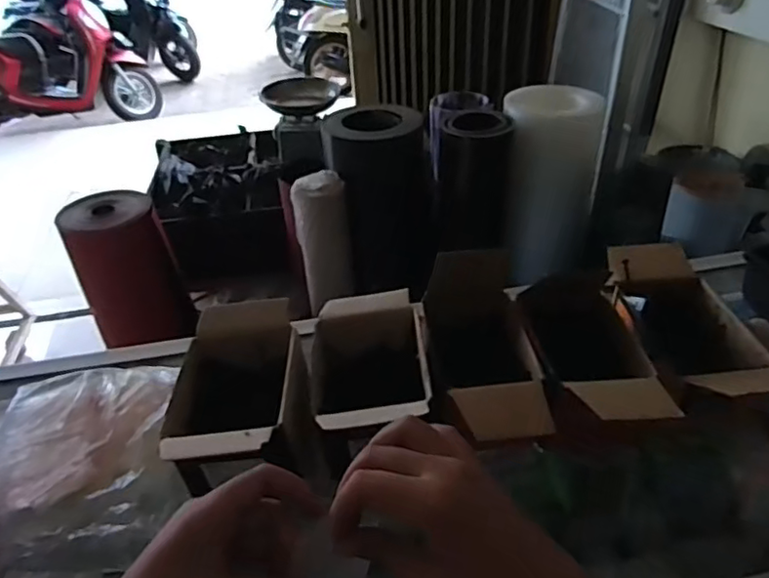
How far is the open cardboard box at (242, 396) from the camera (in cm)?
50.6
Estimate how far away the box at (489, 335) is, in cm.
51.0
